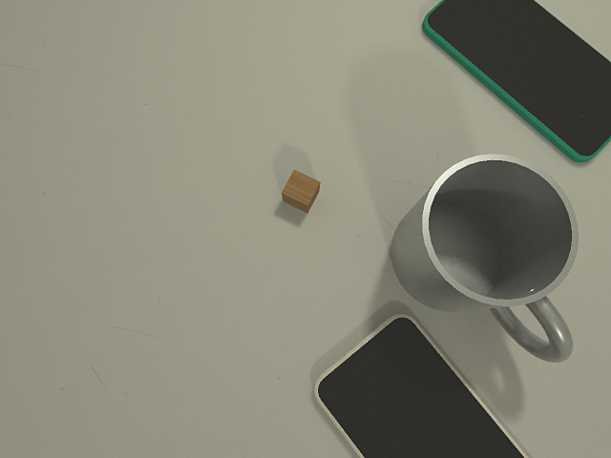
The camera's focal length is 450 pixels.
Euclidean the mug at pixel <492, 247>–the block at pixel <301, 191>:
12.3 cm
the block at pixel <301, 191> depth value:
27.2 cm
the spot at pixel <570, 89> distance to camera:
29.9 cm
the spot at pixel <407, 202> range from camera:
29.1 cm
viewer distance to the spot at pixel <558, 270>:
20.7 cm
